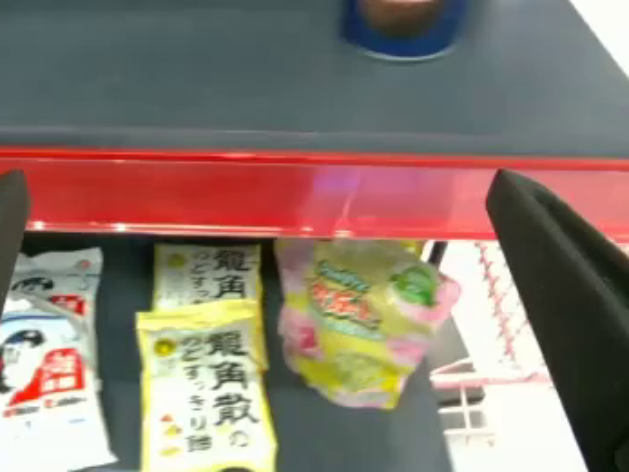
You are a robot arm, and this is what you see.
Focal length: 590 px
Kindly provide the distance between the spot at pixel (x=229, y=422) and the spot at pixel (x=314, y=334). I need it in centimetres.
Close to 11.3 centimetres.
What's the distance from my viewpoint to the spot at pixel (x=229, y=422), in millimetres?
I'd estimate 556 millimetres.
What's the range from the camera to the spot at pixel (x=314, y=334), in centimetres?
It's about 57.0 centimetres away.
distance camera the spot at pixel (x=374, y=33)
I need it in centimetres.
That's 30.5 centimetres.
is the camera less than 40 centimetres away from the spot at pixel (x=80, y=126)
yes
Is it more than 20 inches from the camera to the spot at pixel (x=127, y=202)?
no
